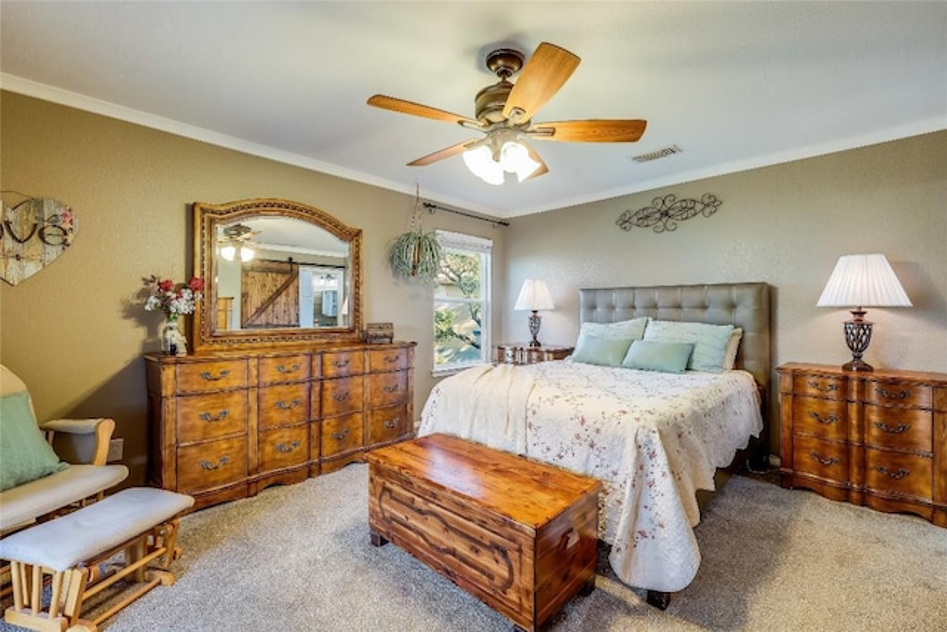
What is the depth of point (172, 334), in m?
2.781
